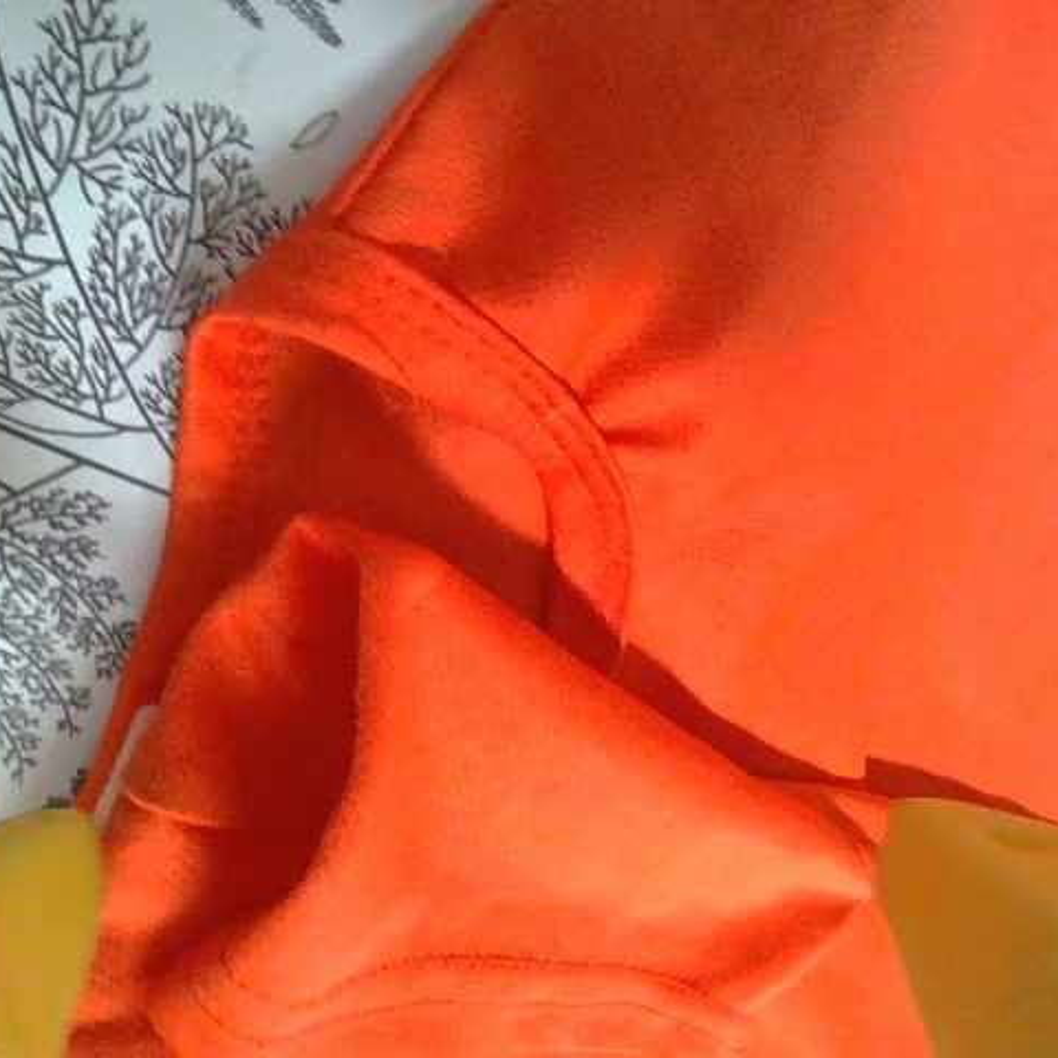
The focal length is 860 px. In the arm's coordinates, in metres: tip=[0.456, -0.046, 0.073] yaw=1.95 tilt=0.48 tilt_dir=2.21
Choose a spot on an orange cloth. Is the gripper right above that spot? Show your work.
Orange cloth: at (477, 721)
Where the gripper would land: (394, 722)
Offset right in the image ≈ 0.013 m
Offset up in the image ≈ -0.003 m
Image right, in the arm's axes = (cos(yaw), sin(yaw)) = (cos(1.95), sin(1.95)) = (-0.370, 0.929)
Image up, in the arm's axes = (-sin(yaw), cos(yaw)) = (-0.929, -0.370)
Move = offset right × image right + offset up × image up = 0.013 × (-0.370, 0.929) + (-0.003) × (-0.929, -0.370) = (-0.002, 0.013) m
Goal = tip + move = (0.456, -0.046) + (-0.002, 0.013) = (0.454, -0.033) m
Length of the move = √((-0.002)² + 0.013²) = 0.013 m
Lined up (within 0.02 m)? 0.013 < 0.02, so yes
